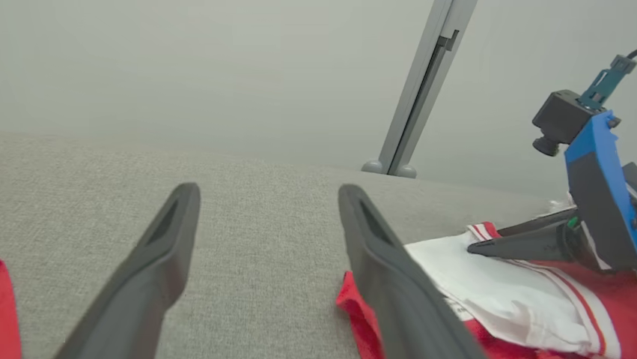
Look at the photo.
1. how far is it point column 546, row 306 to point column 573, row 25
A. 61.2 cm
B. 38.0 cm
A
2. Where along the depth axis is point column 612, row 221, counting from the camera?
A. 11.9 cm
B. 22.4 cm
B
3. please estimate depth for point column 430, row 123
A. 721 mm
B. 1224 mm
A
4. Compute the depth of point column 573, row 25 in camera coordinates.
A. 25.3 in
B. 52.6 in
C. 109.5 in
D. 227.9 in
A
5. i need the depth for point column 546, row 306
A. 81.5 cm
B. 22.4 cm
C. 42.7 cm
B
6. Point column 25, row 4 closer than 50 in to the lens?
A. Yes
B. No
A
